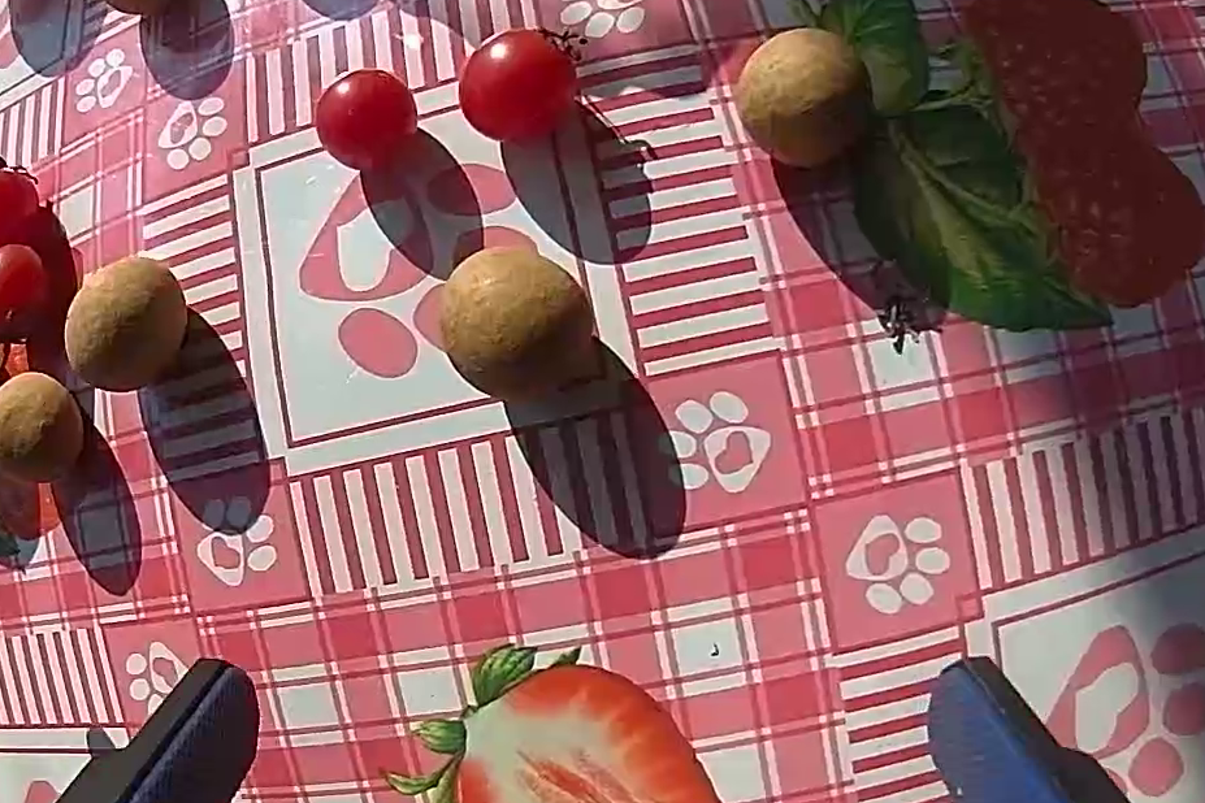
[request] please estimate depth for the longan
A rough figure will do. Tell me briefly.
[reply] 127 millimeters or so.
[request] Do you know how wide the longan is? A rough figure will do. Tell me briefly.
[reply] About 26 millimeters.
